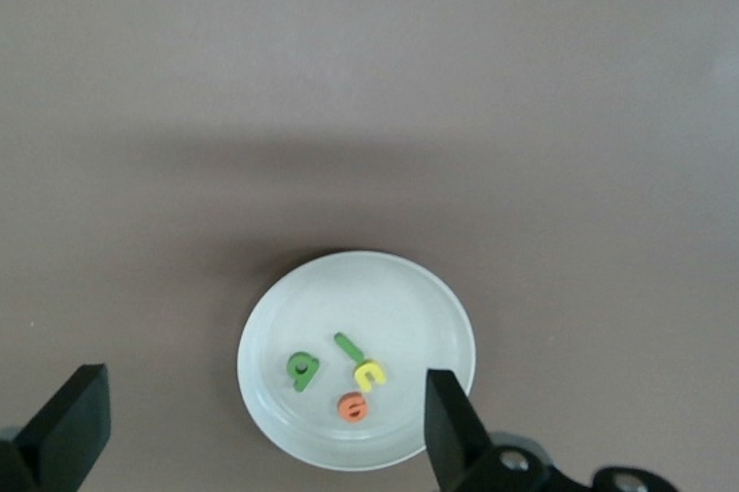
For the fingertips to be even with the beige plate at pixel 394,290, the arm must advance 287 mm.
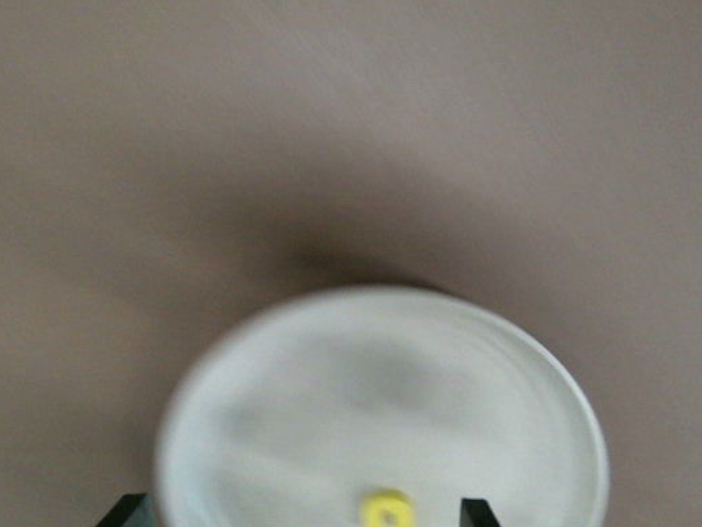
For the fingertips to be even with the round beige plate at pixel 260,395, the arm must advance 81 mm.
